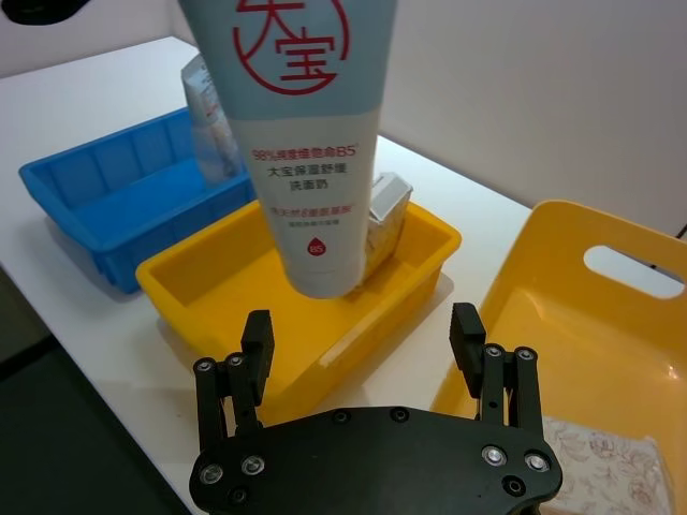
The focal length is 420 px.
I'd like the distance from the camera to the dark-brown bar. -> I can't see the dark-brown bar here.
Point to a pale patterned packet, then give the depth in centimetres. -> (601, 462), 29.7 cm
